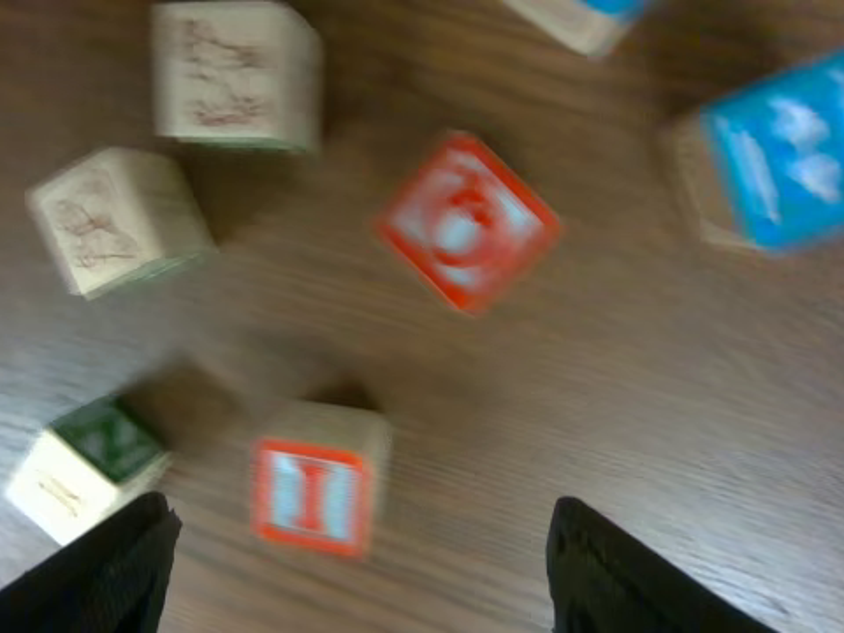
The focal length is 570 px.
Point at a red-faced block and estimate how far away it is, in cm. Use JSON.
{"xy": [465, 222], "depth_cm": 13.1}
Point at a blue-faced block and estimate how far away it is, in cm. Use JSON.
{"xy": [793, 145], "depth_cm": 11.3}
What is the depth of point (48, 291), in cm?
19.3
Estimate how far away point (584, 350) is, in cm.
15.9
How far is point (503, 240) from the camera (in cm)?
12.9
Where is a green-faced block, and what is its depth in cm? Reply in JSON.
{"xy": [87, 466], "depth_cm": 16.6}
